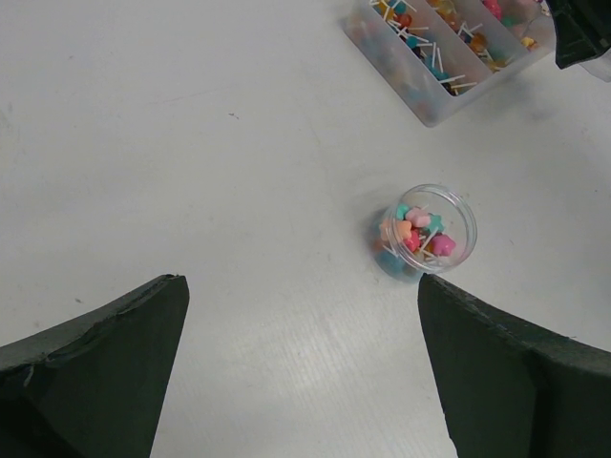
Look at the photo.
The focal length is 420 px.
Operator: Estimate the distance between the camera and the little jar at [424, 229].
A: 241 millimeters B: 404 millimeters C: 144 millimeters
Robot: B
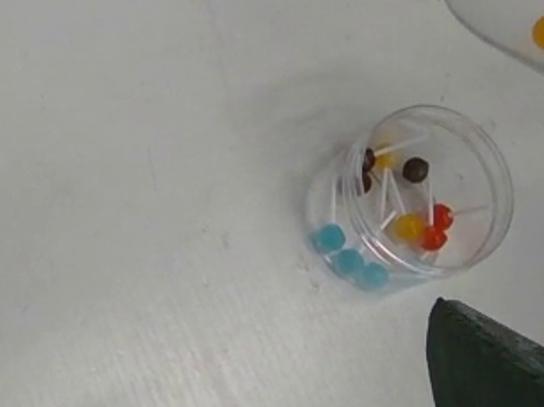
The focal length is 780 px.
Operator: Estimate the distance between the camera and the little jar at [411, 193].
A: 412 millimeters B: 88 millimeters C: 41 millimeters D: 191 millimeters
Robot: A
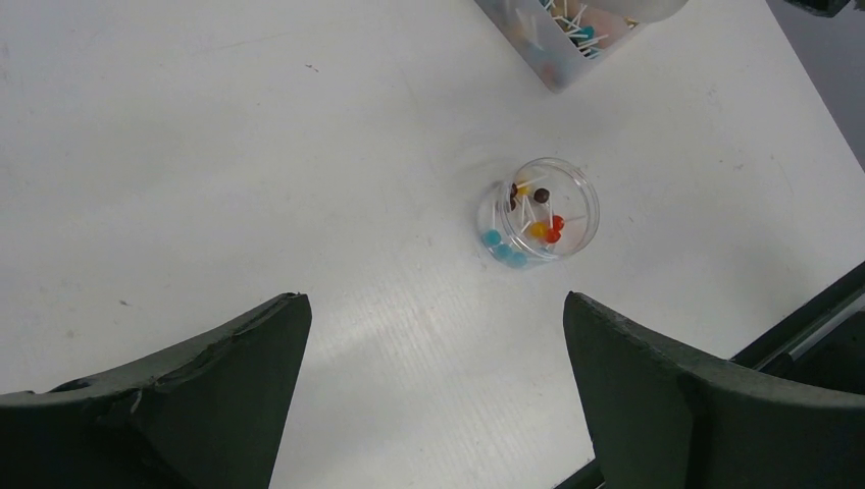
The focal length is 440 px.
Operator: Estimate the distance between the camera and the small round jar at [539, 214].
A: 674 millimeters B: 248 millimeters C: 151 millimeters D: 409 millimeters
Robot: D
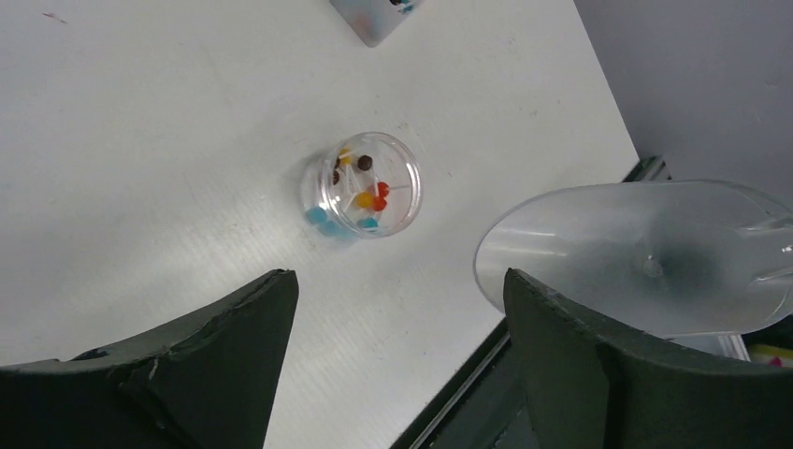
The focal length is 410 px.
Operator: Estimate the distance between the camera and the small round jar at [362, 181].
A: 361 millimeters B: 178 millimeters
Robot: A
